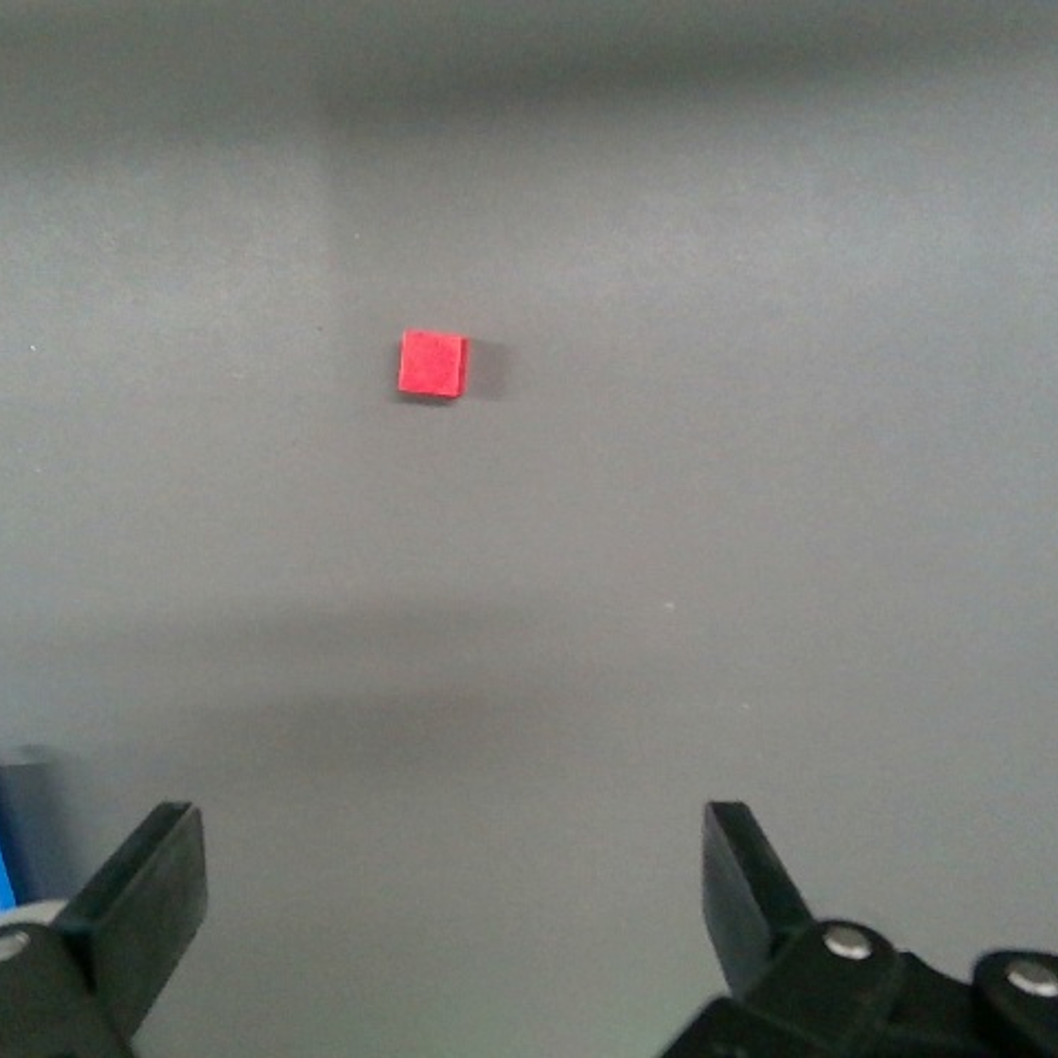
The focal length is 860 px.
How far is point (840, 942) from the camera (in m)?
0.103
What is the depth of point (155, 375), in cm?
55.9
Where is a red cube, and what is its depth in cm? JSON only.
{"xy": [430, 358], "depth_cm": 52.8}
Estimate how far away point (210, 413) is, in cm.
56.1
